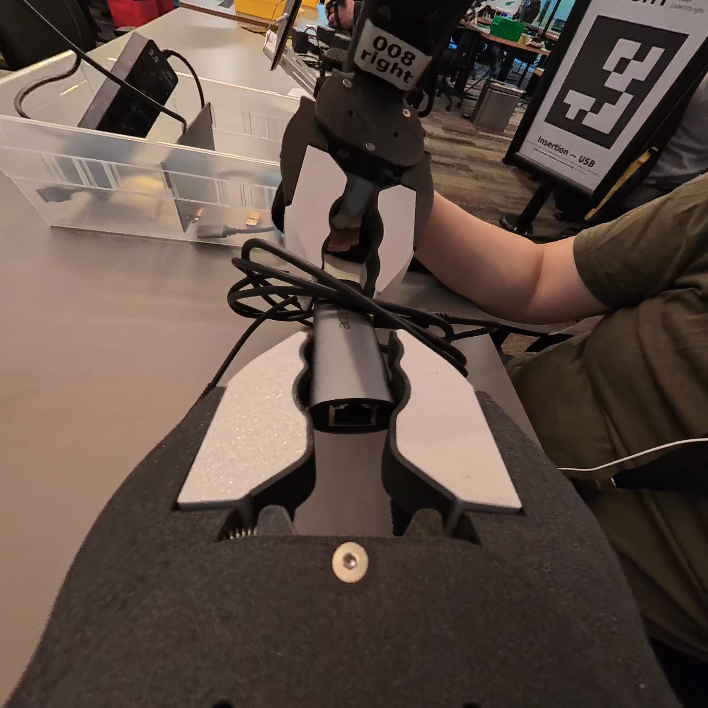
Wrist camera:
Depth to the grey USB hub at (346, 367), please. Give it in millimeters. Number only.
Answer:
102
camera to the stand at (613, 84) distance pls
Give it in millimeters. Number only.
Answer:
526
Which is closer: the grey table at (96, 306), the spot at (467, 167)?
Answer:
grey table at (96, 306)
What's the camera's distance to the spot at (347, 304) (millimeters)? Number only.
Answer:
140
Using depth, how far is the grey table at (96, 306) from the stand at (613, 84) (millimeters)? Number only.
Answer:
855
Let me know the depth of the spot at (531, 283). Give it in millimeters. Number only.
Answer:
350
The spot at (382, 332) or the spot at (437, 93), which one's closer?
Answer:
spot at (382, 332)
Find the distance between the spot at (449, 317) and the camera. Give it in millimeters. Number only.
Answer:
281
